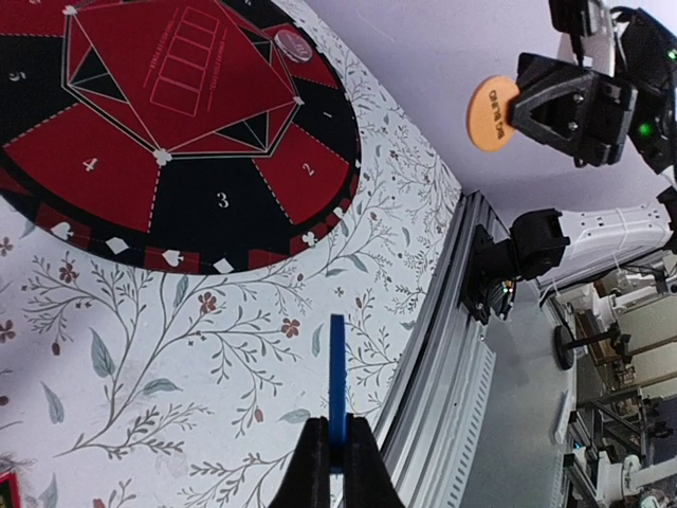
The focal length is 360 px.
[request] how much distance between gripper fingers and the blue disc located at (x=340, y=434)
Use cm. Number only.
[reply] 1.3
